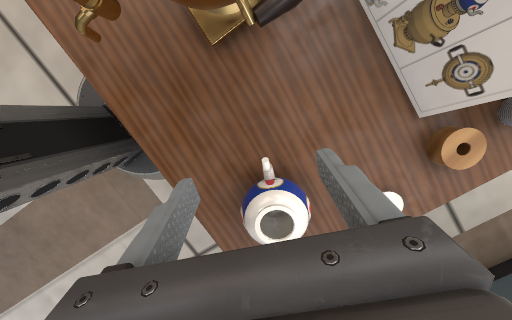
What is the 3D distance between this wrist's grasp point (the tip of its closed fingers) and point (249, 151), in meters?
0.236

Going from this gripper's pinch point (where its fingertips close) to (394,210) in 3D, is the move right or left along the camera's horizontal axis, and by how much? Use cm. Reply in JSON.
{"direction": "right", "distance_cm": 5.3}

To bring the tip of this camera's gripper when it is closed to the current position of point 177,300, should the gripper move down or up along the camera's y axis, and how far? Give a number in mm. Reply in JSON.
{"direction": "down", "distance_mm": 24}

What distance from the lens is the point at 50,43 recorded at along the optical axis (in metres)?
1.017

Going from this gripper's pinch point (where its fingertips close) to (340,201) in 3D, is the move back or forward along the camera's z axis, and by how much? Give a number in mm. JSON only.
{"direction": "back", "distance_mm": 46}

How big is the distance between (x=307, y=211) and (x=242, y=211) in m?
0.104

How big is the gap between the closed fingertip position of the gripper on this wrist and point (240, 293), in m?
0.103

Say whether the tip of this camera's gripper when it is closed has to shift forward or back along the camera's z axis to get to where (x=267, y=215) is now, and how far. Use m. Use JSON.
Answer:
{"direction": "forward", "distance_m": 0.257}

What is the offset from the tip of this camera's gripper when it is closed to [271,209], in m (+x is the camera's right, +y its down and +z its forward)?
(0.023, 0.061, 0.157)

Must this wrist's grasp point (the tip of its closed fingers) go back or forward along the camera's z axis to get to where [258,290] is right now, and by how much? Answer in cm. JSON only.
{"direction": "back", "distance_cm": 10.1}

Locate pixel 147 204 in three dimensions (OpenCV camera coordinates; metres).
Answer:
(-0.614, 0.252, 1.196)

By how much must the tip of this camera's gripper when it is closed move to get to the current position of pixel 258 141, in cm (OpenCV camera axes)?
(0.5, -4.5, 22.9)

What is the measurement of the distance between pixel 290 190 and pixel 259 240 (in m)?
0.095

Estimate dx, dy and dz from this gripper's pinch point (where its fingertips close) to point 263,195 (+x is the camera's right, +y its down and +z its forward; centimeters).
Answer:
(1.2, 4.2, 16.9)

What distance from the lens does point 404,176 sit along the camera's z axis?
385mm

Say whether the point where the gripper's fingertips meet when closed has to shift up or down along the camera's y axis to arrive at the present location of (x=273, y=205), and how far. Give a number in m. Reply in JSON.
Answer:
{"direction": "down", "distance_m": 0.055}

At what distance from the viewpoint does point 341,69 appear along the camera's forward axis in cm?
34.8

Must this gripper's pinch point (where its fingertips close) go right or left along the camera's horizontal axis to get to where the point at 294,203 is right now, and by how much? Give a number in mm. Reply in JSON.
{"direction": "right", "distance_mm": 58}

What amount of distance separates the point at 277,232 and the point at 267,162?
162 mm

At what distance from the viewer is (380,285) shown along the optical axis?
1.81 inches
